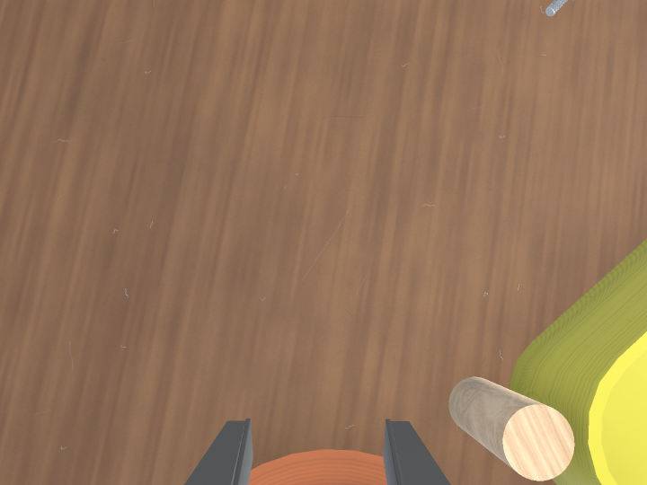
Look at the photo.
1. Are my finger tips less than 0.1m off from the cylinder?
yes
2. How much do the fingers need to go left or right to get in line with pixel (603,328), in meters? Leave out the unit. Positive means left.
-0.110
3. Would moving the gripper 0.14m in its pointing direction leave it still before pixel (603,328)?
no
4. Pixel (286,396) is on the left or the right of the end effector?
left
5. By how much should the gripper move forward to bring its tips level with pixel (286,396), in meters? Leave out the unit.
0.086
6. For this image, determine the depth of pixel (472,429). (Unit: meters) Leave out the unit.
0.190
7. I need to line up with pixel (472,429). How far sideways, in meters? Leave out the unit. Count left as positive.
-0.060
